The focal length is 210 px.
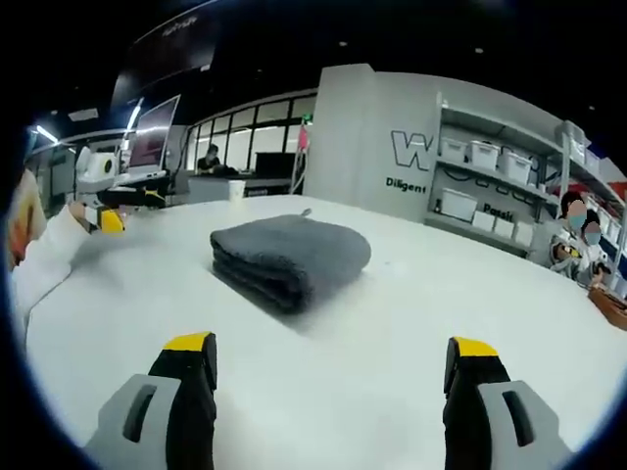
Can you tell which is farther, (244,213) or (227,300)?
(244,213)

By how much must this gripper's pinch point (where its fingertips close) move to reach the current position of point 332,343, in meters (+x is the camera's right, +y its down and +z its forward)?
(-0.004, 0.038, 0.054)

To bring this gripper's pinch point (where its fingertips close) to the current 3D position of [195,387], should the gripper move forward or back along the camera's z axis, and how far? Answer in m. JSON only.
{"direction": "back", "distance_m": 0.069}

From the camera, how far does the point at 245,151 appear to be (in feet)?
14.023

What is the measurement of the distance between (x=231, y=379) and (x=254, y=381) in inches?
0.70

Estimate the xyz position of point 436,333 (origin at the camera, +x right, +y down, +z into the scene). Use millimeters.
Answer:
(130, 103, 202)

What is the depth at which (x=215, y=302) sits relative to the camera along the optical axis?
20.7 cm

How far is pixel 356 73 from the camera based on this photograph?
213.2 centimetres

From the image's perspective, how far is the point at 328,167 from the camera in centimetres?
268.7

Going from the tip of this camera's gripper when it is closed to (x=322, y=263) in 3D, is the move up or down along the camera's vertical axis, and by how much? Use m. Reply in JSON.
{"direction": "up", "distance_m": 0.036}

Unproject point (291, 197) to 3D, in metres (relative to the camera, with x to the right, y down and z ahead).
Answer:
(-0.177, -0.251, 1.058)

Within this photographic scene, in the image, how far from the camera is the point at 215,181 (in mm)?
2166

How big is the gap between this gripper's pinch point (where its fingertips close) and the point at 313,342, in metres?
0.067

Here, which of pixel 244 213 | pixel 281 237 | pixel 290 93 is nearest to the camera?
pixel 281 237

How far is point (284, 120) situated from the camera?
11.755 feet

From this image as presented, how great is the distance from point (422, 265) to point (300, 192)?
2.791 meters

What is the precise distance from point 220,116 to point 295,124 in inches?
112.42

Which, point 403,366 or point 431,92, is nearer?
point 403,366

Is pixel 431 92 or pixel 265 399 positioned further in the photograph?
pixel 431 92

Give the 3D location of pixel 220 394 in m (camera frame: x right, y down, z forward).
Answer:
(-0.075, 0.108, 0.107)

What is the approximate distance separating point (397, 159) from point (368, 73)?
1324mm

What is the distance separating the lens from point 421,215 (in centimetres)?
236.4

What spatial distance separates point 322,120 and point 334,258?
2873mm

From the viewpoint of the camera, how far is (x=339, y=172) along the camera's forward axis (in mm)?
2662

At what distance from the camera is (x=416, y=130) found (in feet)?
6.940

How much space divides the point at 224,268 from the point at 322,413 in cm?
21.1

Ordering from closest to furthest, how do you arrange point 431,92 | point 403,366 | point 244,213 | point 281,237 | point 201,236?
1. point 403,366
2. point 281,237
3. point 201,236
4. point 244,213
5. point 431,92
